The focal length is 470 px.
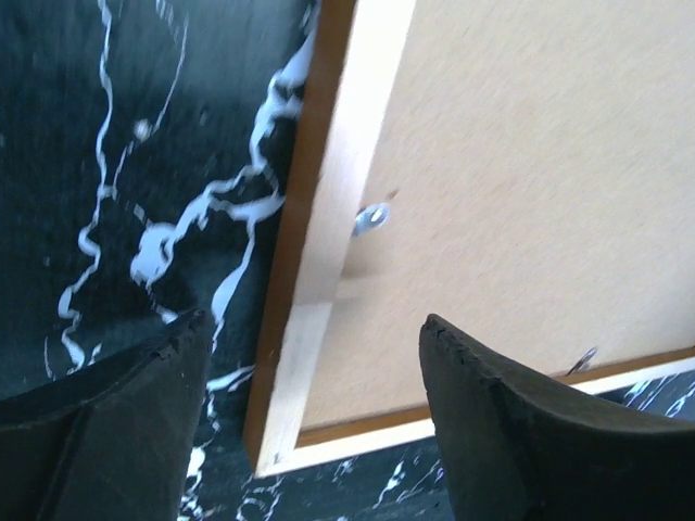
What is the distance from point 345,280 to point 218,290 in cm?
4.3

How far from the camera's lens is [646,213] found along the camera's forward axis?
219 millimetres

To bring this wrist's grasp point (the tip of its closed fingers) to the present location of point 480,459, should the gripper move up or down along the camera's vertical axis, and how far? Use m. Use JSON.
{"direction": "down", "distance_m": 0.021}

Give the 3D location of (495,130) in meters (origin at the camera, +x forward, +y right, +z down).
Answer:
(0.156, 0.048, -0.042)

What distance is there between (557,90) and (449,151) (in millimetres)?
42

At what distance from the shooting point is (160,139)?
0.120m

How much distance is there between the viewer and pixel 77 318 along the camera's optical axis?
0.453 ft

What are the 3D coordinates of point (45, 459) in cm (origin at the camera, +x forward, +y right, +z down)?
(5.9, -4.0, 2.6)

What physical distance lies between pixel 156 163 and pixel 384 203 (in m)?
0.070

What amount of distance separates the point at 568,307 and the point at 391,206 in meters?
0.132

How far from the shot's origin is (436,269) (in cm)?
18.0

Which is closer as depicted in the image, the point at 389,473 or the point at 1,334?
the point at 1,334

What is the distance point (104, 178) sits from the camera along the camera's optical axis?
0.392 ft

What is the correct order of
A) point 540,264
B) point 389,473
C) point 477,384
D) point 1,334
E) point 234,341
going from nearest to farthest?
point 477,384 < point 1,334 < point 234,341 < point 540,264 < point 389,473

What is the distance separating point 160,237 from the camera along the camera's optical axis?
0.135 meters

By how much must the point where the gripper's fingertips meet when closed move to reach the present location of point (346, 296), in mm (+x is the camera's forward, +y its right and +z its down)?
(16, 10, -6)

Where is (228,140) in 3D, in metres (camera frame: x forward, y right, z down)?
(0.129, -0.033, -0.033)

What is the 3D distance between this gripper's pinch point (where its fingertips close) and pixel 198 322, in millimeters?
36

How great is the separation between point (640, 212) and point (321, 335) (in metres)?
0.159

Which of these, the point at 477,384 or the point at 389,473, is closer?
the point at 477,384

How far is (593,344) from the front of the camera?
27.0cm

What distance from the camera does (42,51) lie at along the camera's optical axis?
0.099 metres

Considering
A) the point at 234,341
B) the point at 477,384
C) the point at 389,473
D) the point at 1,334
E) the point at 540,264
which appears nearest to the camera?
the point at 477,384

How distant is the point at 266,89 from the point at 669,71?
0.148 metres

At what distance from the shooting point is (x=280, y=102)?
0.129 meters

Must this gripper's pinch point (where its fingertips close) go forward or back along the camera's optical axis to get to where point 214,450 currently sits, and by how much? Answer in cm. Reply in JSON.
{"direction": "forward", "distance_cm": 5.2}
